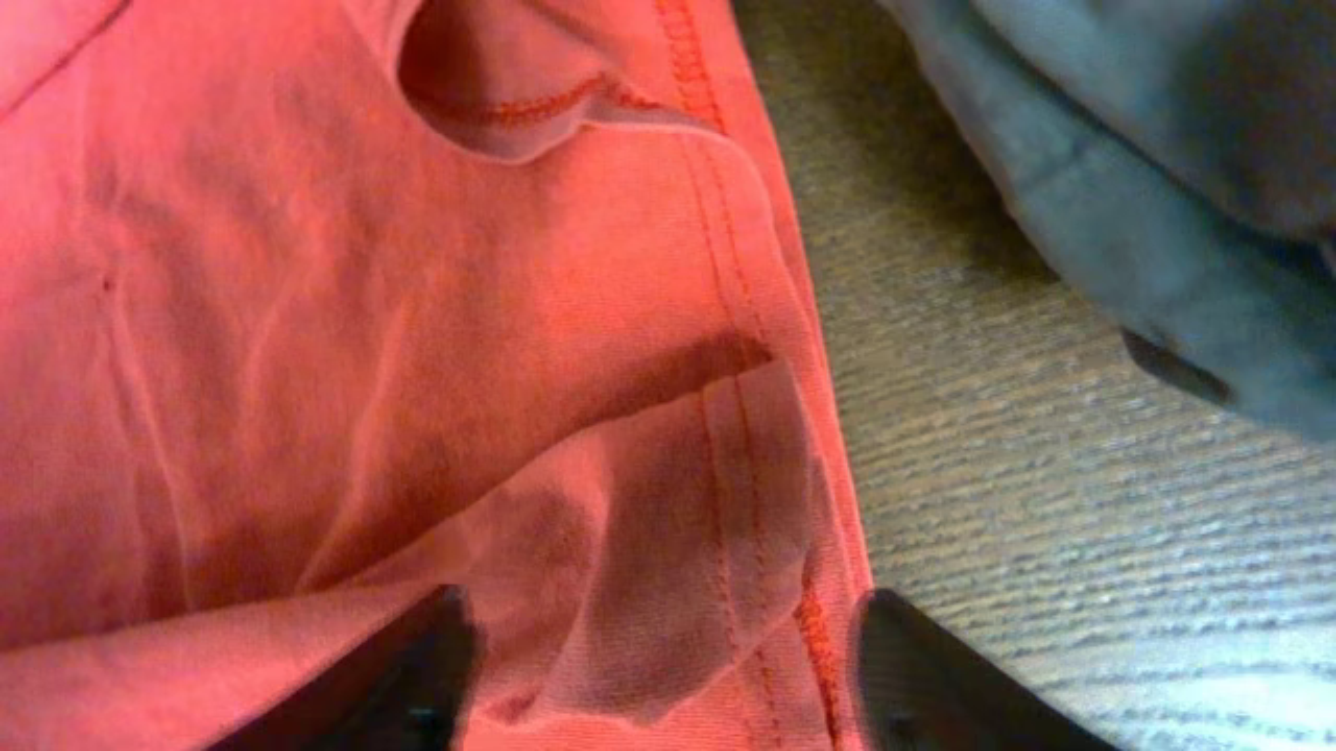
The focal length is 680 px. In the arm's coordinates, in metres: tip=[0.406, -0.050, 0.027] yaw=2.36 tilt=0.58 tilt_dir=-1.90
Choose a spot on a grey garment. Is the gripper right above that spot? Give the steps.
Grey garment: pixel (1107, 128)
Going straight down, the gripper lands at: (685, 598)
Offset right in the picture ≈ 0.053 m
Offset up in the picture ≈ 0.058 m
Picture right, in the arm's axes = (cos(yaw), sin(yaw)) = (cos(2.36), sin(2.36)) = (-0.710, 0.704)
Picture up, in the arm's axes = (-sin(yaw), cos(yaw)) = (-0.704, -0.710)
Move = offset right · picture right + offset up · picture up = 0.053 · (-0.710, 0.704) + 0.058 · (-0.704, -0.710) = (-0.078, -0.004) m
New position = tip + move = (0.406, -0.050) + (-0.078, -0.004) = (0.328, -0.054) m
Distance to move = √((-0.078)² + (-0.004)²) = 0.078 m
Lined up (within 0.02 m)? 0.078 ≥ 0.02, so no
